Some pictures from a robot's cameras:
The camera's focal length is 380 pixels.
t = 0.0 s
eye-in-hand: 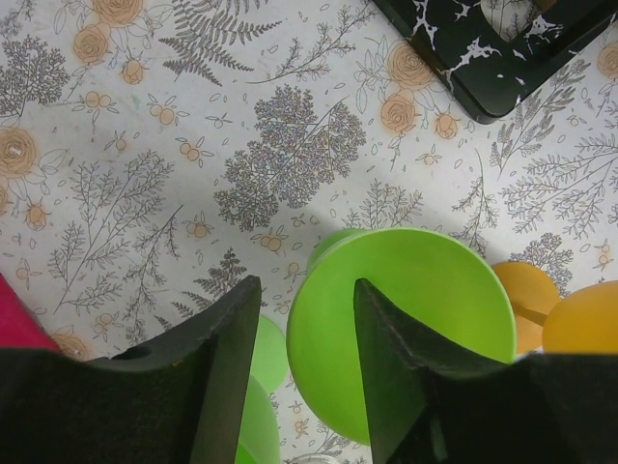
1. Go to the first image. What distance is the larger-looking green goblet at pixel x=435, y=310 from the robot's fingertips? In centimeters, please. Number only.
5.4
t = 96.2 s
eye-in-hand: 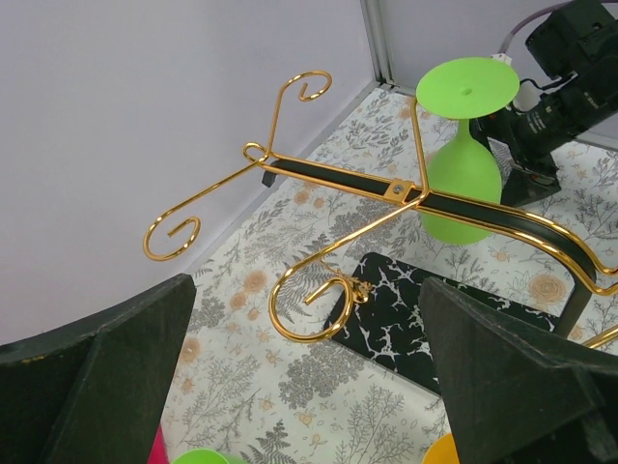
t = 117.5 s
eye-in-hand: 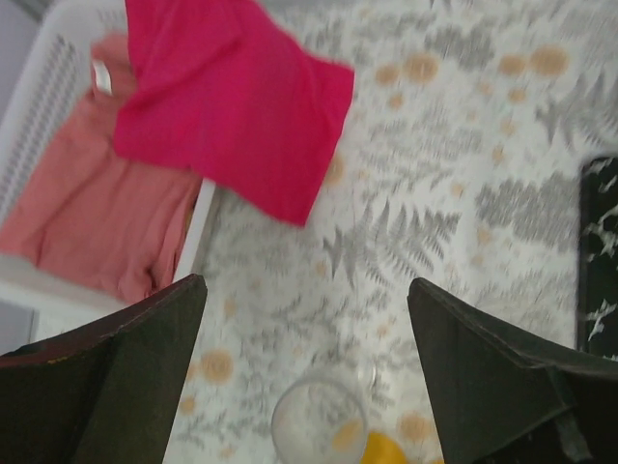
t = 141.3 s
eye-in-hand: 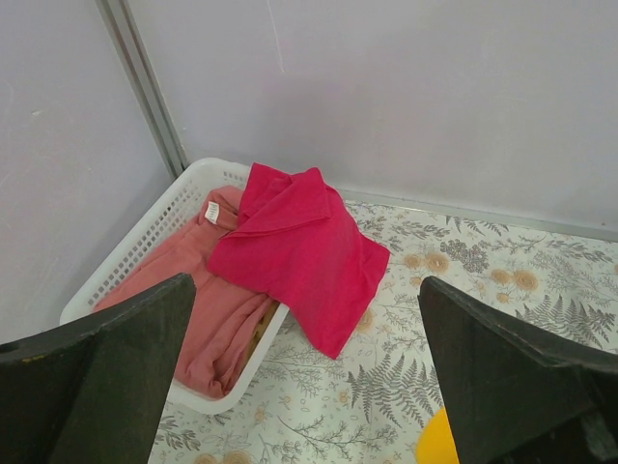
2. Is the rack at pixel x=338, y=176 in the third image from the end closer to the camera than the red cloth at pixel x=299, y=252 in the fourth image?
Yes
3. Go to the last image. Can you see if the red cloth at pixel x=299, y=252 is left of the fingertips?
Yes
